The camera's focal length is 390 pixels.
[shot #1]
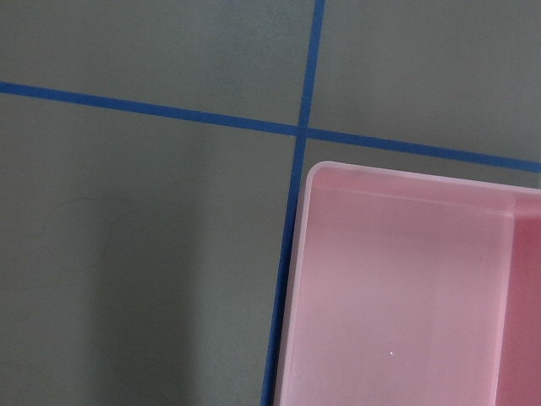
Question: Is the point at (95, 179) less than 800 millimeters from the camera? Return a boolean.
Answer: True

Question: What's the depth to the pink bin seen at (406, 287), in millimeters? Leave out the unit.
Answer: 392

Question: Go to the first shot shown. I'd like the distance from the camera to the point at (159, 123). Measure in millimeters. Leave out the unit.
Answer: 379

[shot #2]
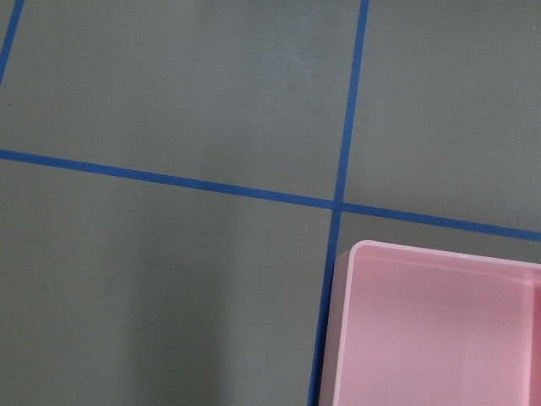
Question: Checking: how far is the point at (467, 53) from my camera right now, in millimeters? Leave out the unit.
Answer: 469

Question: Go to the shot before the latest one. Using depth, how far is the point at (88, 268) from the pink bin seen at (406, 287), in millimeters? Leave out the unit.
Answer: 311

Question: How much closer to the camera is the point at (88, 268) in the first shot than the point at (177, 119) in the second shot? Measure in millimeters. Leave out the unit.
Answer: 72

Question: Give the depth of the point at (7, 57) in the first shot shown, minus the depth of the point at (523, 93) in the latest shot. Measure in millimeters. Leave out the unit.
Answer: -96

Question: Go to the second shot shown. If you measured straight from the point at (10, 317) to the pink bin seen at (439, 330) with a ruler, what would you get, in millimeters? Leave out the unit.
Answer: 457

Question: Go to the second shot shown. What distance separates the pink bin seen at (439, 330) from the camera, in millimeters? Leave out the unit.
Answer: 423

